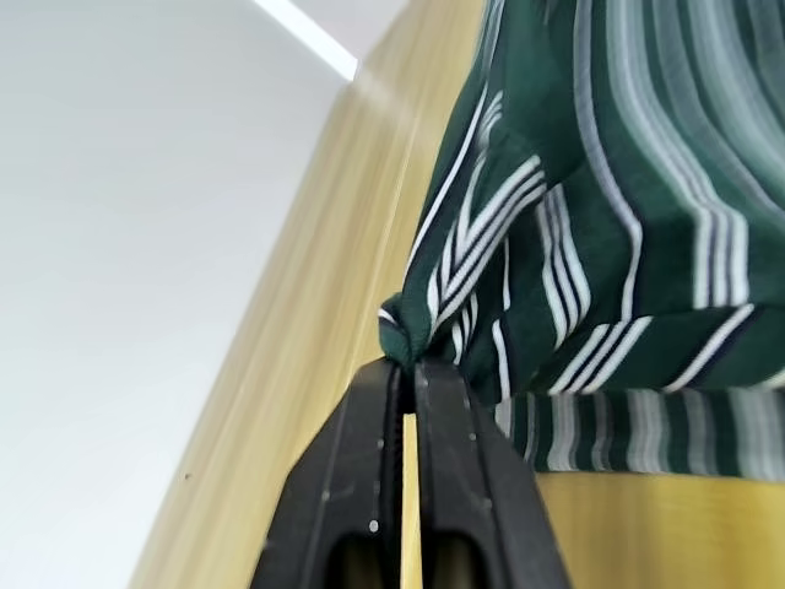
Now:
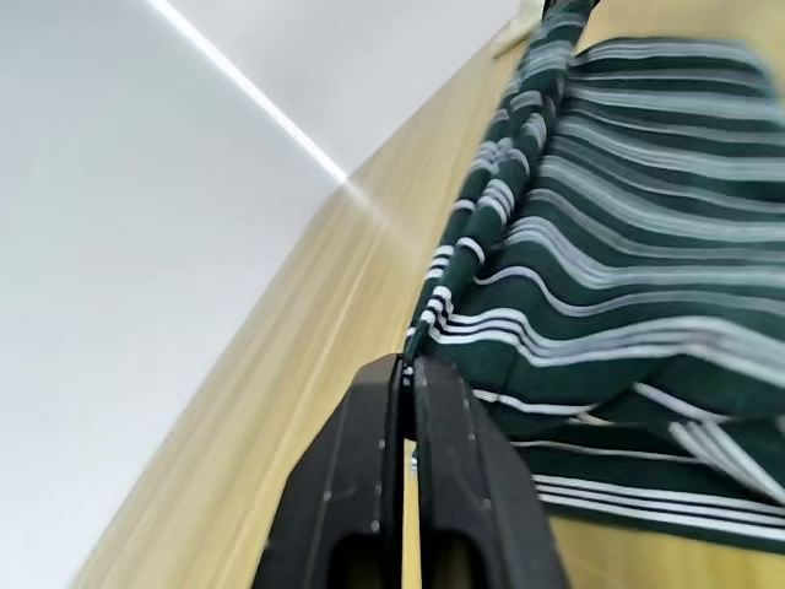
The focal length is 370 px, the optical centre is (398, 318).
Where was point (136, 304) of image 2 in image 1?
[205, 205]
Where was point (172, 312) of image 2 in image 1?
[237, 211]
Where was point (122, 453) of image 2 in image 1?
[225, 337]
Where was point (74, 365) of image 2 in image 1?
[167, 262]
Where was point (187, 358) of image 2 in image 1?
[259, 254]
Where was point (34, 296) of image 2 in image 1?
[117, 200]
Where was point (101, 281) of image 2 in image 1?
[170, 183]
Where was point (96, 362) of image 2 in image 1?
[185, 260]
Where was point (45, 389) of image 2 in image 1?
[150, 284]
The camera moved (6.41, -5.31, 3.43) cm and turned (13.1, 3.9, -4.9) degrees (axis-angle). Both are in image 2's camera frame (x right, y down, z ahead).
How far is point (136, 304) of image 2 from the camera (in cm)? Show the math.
Same point in image 1: (205, 205)
Lens distortion: small
Corrected for the turn = (205, 205) rotated by (-13.1, -3.9, 4.9) degrees = (189, 274)
Shift in x = 189 - 136 = 53 px
Pixels from centre = 189 - 398 = -209 px
Depth = (focal length * move right - pixels from centre * move ahead) / shift = (370 * 6.41 - (-209) * 3.43) / 53 = (2371.7 - (-716.87)) / 53 = 3088.57 / 53 = 58.3 cm
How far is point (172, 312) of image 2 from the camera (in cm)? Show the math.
Same point in image 1: (237, 211)
Lens distortion: small
Corrected for the turn = (237, 211) rotated by (-13.1, -3.9, 4.9) degrees = (220, 282)
Shift in x = 220 - 172 = 48 px
Pixels from centre = 220 - 398 = -178 px
Depth = (focal length * move right - pixels from centre * move ahead) / shift = (370 * 6.41 - (-178) * 3.43) / 48 = (2371.7 - (-610.54)) / 48 = 2982.24 / 48 = 62.1 cm
